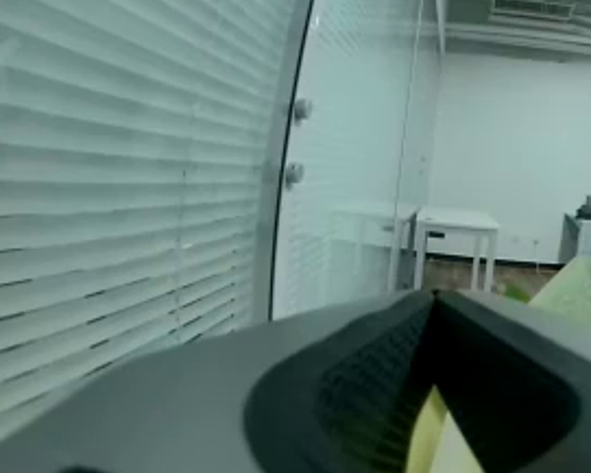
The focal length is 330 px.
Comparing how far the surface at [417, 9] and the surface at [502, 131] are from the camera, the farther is the surface at [502, 131].
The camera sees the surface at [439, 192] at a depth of 10.4 ft.
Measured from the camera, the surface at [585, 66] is 7.0 ft away.
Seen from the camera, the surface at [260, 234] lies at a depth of 1.6 ft.
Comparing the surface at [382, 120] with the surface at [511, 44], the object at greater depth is the surface at [511, 44].
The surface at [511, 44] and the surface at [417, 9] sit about 7.4 ft from each other.
